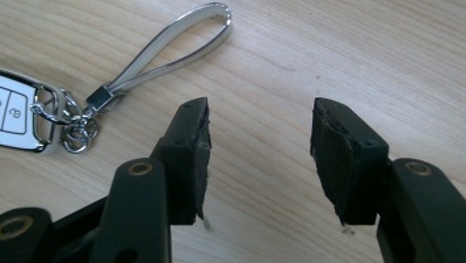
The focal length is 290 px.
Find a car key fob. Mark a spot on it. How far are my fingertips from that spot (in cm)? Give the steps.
Where the fingertips would meet: at (260, 121), depth ≈ 11.2 cm
Car key fob: at (0, 92), depth ≈ 14.6 cm
Forward = object depth - fingertip depth = 14.6 - 11.2 = 3.4 cm
Right of the fingertips ≈ -13.1 cm
Down from the fingertips ≈ -1.3 cm
Total distance = sqrt(forward^2 + right^2 + down^2) = sqrt(3.4^2 + (-13.1)^2 + (-1.3)^2) = 13.6 cm
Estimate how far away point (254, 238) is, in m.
0.159
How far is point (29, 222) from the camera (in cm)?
5.4
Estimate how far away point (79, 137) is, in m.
0.156
